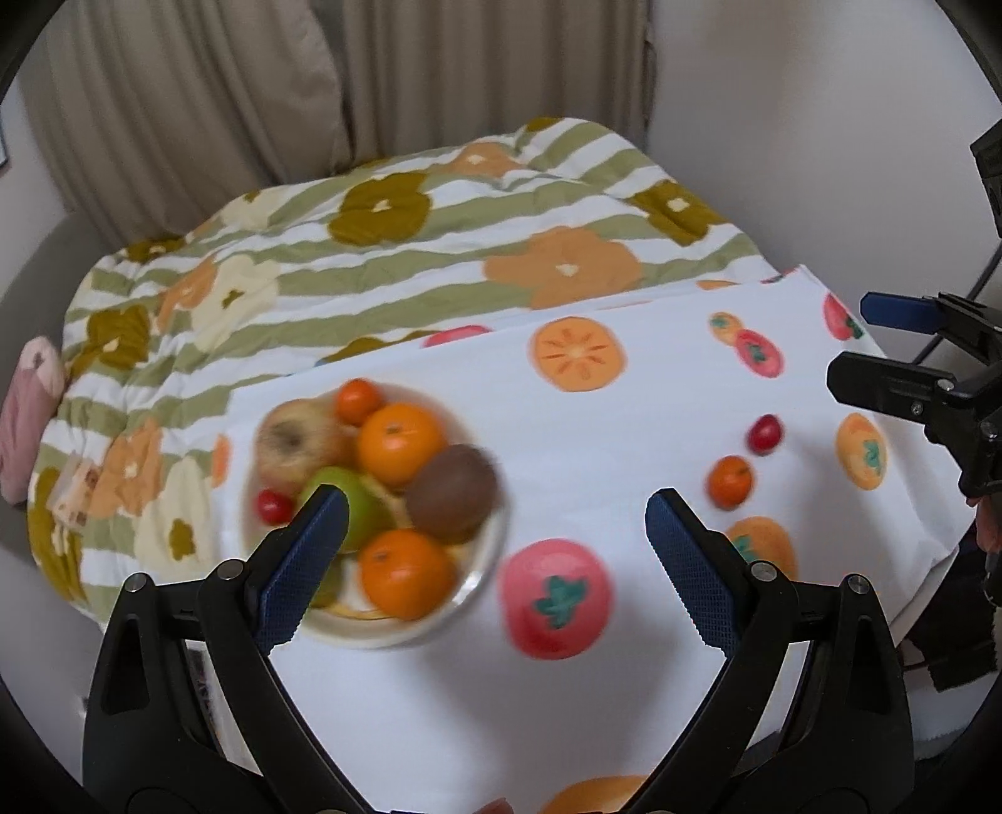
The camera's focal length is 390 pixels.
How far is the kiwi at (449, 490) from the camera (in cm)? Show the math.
Physical size ≈ 4.8 cm
Edges: (424, 465), (481, 522)
Apparent size = √((481 - 424)² + (522 - 465)²) = 81 px
Depth = focal length · physical size / apparent size = 390 · 4.8 / 81 = 23.1 cm
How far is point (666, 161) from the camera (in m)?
1.11
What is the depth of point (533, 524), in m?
0.26
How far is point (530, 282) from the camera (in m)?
0.65
